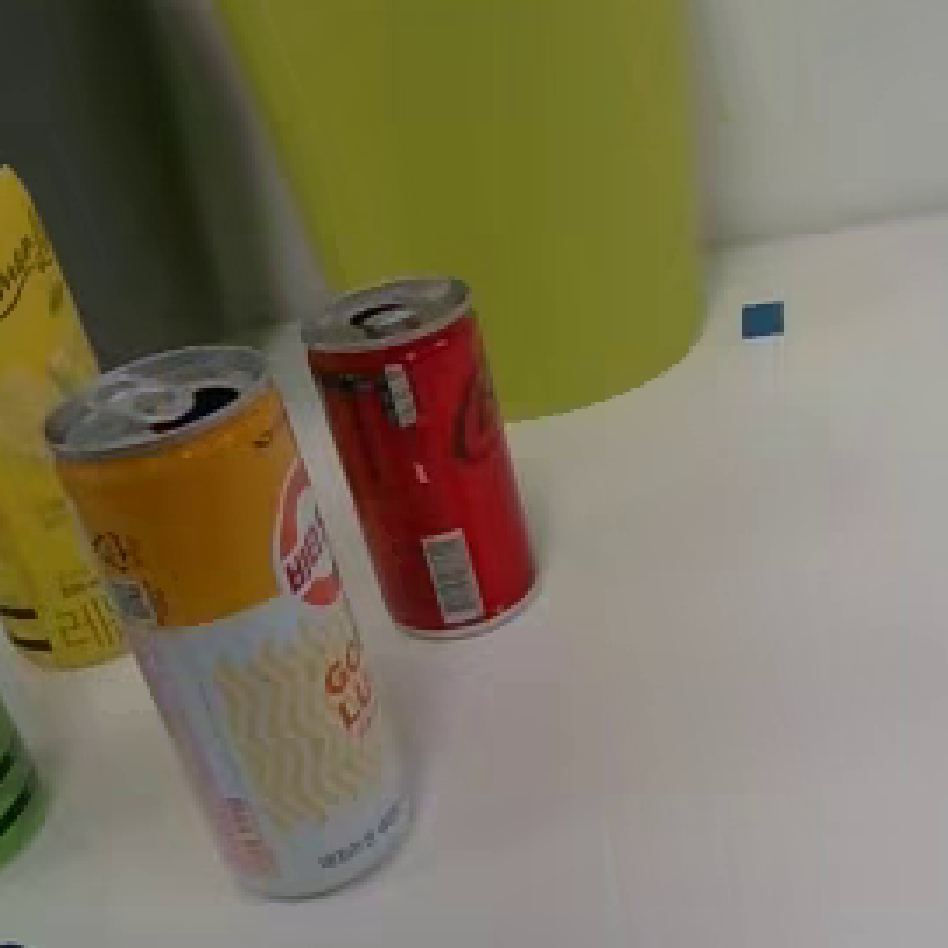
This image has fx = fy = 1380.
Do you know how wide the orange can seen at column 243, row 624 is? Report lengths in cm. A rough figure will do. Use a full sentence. The true width of the orange can seen at column 243, row 624 is 5 cm.
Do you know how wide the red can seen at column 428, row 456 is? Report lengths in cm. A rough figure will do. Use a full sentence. The true width of the red can seen at column 428, row 456 is 5 cm.
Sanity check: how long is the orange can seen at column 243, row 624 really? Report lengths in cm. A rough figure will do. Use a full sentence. The longest measurement of the orange can seen at column 243, row 624 is around 14 cm.
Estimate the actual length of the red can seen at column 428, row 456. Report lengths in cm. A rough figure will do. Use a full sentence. The physical length of the red can seen at column 428, row 456 comes to roughly 11 cm.
